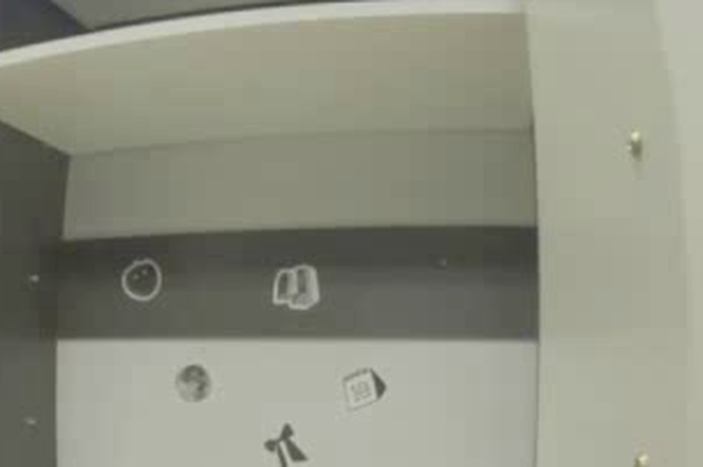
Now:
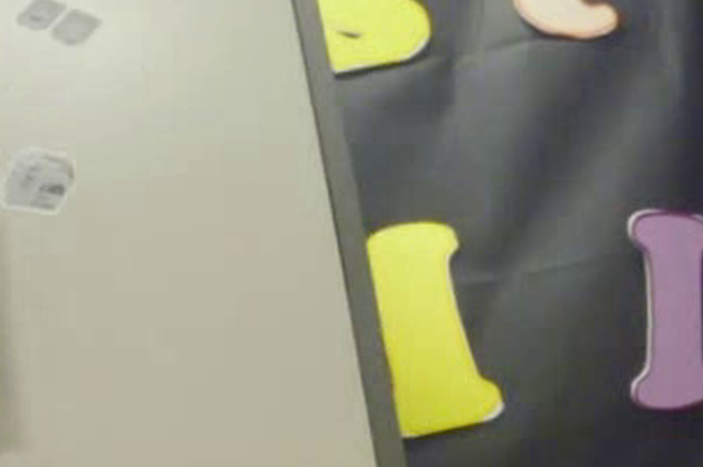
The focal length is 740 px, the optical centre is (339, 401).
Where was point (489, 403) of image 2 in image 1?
hidden
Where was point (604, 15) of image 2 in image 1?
out of view
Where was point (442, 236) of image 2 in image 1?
hidden
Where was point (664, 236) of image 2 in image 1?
out of view
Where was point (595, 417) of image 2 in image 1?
out of view
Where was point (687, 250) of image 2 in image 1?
out of view
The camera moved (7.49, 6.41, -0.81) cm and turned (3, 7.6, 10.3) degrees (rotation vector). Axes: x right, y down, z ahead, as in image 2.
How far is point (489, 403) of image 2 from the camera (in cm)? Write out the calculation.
Match in image 1: hidden, so can't triangulate
Depth ~ 90.1 cm
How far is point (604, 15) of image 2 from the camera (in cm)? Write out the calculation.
Match in image 1: out of view, so can't triangulate
Depth ~ 91.0 cm
